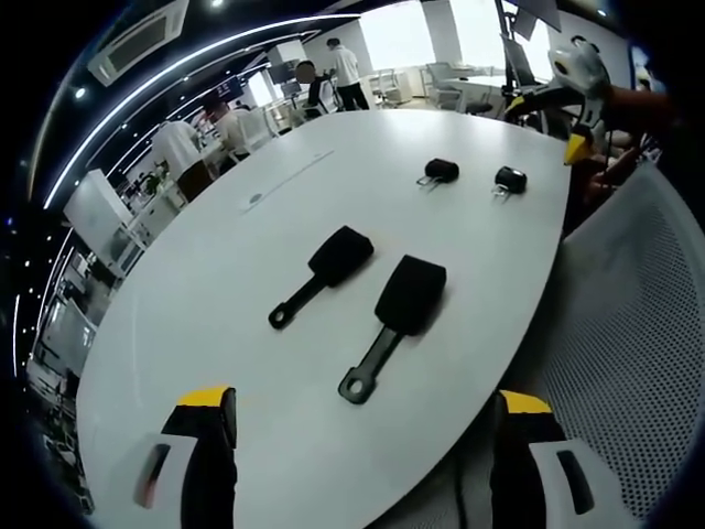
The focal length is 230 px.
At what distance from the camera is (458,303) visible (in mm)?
225

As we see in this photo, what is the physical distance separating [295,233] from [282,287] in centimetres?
10.5

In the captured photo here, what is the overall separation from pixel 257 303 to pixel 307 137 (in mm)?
675

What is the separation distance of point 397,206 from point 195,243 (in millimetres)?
481

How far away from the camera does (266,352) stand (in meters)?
0.246

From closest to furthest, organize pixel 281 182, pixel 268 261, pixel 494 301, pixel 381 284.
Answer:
pixel 494 301
pixel 381 284
pixel 268 261
pixel 281 182

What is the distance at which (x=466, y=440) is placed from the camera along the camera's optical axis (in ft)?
0.500

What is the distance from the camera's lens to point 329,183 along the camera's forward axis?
1.410 feet

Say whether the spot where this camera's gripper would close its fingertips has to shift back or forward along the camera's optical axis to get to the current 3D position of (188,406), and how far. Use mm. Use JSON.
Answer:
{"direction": "back", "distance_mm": 46}

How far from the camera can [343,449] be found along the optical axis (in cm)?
16.8

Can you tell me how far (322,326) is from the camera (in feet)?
0.818

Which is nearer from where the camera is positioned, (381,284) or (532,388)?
(532,388)

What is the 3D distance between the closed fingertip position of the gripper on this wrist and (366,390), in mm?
90

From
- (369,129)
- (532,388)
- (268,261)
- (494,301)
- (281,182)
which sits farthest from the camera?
(369,129)

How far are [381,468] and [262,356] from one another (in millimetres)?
177

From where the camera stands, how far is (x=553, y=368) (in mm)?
159

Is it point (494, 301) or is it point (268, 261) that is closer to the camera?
point (494, 301)

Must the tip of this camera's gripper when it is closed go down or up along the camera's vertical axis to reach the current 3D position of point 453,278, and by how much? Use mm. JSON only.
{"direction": "up", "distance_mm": 61}

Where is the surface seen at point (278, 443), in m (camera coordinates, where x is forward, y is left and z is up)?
(0.180, 0.085, -0.162)

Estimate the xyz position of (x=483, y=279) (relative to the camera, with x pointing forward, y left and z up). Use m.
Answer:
(0.233, -0.131, 0.001)

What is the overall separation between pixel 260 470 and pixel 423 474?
161 mm

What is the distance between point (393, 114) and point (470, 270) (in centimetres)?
70.4

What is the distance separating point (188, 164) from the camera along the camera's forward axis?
6.408ft

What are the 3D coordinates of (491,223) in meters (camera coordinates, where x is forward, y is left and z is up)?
(0.275, -0.173, 0.077)

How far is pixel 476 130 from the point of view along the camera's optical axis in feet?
1.523

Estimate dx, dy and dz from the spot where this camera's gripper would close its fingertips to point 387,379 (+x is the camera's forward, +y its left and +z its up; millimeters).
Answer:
(84, -18, -32)

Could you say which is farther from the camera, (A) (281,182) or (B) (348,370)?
(A) (281,182)
